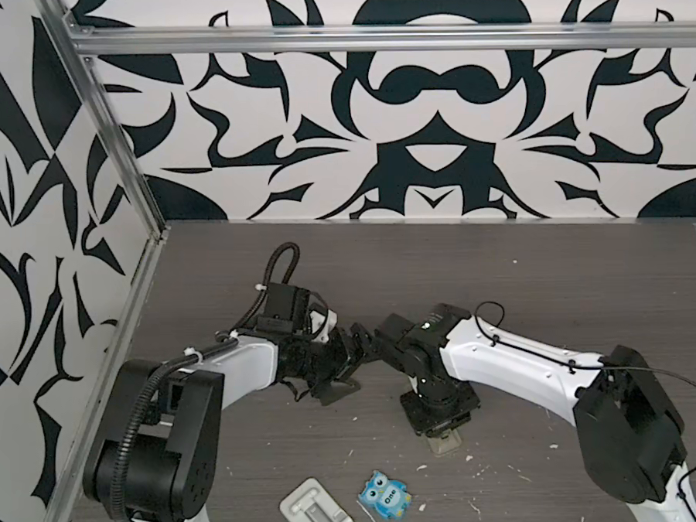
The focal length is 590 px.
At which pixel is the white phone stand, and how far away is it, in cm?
(319, 519), 82.9 cm
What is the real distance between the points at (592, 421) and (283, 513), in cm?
51.8
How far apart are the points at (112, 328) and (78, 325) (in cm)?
11.8
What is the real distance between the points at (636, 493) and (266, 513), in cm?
53.9
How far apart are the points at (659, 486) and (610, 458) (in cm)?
6.1
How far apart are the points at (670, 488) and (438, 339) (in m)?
0.278
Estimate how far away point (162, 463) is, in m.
0.488
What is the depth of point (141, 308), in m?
1.127
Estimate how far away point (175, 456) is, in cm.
49.2
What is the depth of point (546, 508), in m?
0.860
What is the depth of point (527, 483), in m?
0.887
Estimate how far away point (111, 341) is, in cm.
110.9
